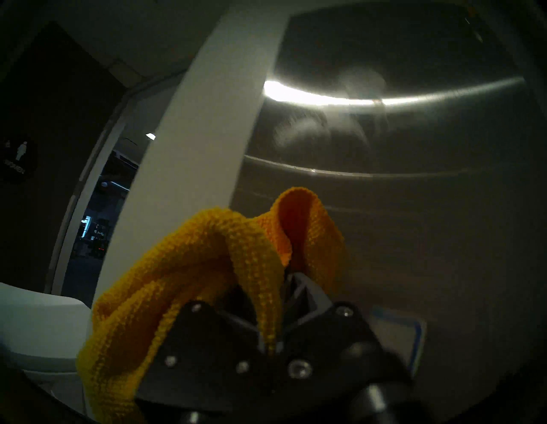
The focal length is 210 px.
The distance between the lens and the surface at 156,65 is 1.33 m.
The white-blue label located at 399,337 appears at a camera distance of 0.11 m.
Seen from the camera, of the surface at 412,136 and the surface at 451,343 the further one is the surface at 412,136.
